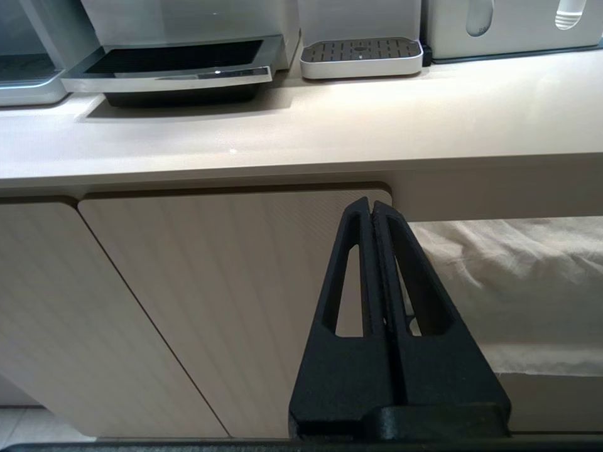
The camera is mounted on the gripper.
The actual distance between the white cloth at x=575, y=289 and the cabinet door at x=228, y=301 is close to 0.64 metres.
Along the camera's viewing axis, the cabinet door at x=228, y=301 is 0.66 metres out.
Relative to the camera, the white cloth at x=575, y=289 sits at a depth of 0.73 metres.
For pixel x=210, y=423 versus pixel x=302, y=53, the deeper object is pixel x=210, y=423.
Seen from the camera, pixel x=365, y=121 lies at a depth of 0.53 metres.
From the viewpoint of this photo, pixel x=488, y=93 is 0.55 metres away.
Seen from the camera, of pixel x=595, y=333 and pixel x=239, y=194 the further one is pixel x=595, y=333.
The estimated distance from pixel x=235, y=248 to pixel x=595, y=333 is 0.71 metres.
